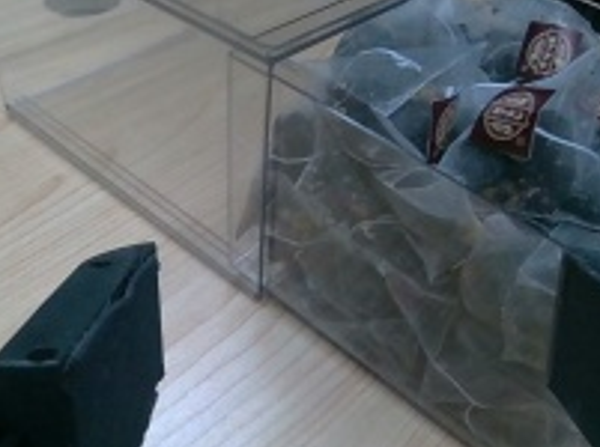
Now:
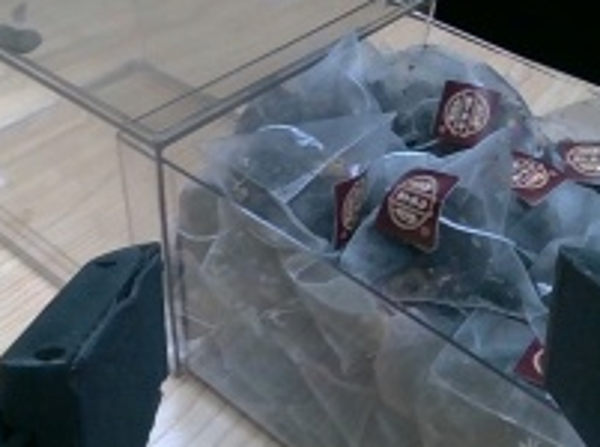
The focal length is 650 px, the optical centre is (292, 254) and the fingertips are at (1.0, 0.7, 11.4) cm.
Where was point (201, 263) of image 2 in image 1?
[295, 182]
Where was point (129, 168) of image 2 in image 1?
[238, 86]
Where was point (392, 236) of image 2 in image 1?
[486, 149]
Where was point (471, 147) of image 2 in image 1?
[559, 73]
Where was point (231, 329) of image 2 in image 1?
[320, 247]
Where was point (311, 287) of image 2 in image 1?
[409, 193]
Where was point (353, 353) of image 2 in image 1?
[441, 263]
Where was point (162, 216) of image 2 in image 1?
[266, 133]
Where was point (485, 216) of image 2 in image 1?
[573, 136]
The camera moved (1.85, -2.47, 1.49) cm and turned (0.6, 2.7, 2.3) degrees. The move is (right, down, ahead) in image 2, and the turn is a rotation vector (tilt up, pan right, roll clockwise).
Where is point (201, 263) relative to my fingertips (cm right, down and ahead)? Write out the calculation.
Same point in image 1: (295, 182)
Lens distortion: small
With the camera's turn undone = (295, 182) rotated by (-0.6, -2.7, -2.3) degrees = (262, 189)
Shift in y = 189 - 263 = -74 px
Pixels from centre = 189 - 254 = -65 px
Depth = (focal length · move down - pixels from centre · move ahead) / shift = (650 · (-2.47) - (-65) · 1.49) / (-74) = (-1605.5 - (-96.85)) / (-74) = -1508.65 / (-74) = 20.4 cm
Right of the camera = (x - centre x) · depth / focal length = (201 - 292) · 20.4 / 650 = -2.9 cm
Down from the camera = (y - centre y) · depth / focal length = (263 - 254) · 20.4 / 650 = 0.3 cm
Offset = (right, down, depth) - fingertips = (-2.9, 0.3, 20.4) - (1.0, 0.7, 11.4) = (-3.9, -0.4, 9.0) cm
Between the fingers? no
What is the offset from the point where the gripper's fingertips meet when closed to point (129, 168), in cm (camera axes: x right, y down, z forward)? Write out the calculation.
Same point in image 1: (238, 86)
Lens distortion: small
With the camera's turn undone = (238, 86) rotated by (-0.6, -2.7, -2.3) degrees = (201, 95)
Shift in y = 95 - 168 = -73 px
Pixels from centre = 95 - 254 = -159 px
Depth = (focal length · move down - pixels from centre · move ahead) / shift = (650 · (-2.47) - (-159) · 1.49) / (-73) = (-1605.5 - (-236.91)) / (-73) = -1368.59 / (-73) = 18.7 cm
Right of the camera = (x - centre x) · depth / focal length = (129 - 292) · 18.7 / 650 = -4.7 cm
Down from the camera = (y - centre y) · depth / focal length = (168 - 254) · 18.7 / 650 = -2.5 cm
Offset = (right, down, depth) - fingertips = (-4.7, -2.5, 18.7) - (1.0, 0.7, 11.4) = (-5.7, -3.2, 7.3) cm
Between the fingers? no
